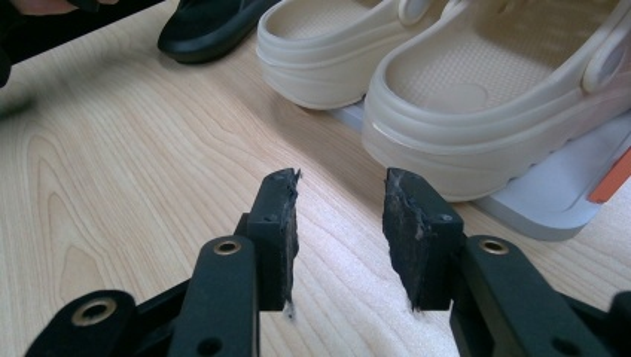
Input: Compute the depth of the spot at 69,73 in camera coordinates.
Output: Roughly 13.7 inches from the viewpoint.
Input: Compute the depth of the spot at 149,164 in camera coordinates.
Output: Roughly 9.5 inches from the viewpoint.
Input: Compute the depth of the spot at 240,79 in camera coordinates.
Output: Roughly 11.6 inches from the viewpoint.
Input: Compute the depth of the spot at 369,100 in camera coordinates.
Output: Roughly 6.5 inches from the viewpoint.
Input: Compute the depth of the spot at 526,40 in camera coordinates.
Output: Roughly 8.1 inches from the viewpoint.
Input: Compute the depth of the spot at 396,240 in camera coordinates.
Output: Roughly 3.7 inches from the viewpoint.
